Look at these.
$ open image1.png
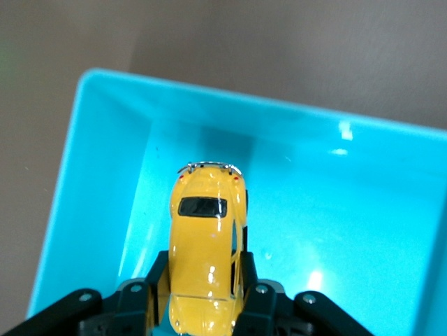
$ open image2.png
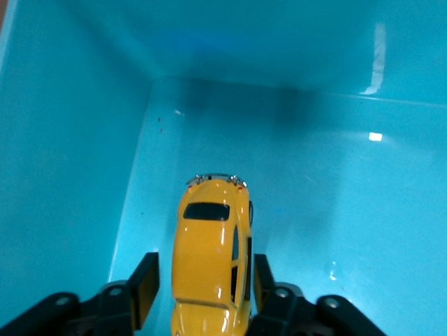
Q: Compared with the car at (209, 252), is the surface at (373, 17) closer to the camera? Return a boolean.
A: true
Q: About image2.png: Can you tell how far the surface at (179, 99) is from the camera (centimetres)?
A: About 20.2 centimeters from the camera.
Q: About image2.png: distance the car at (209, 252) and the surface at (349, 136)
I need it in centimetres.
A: About 11.3 centimeters, straight-line.
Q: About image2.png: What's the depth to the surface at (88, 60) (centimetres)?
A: Close to 15.1 centimeters.
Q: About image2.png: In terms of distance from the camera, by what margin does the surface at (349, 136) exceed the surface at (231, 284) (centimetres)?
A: The surface at (349, 136) is 3.4 centimeters farther back.
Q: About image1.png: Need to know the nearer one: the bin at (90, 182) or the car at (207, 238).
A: The car is the nearer one.
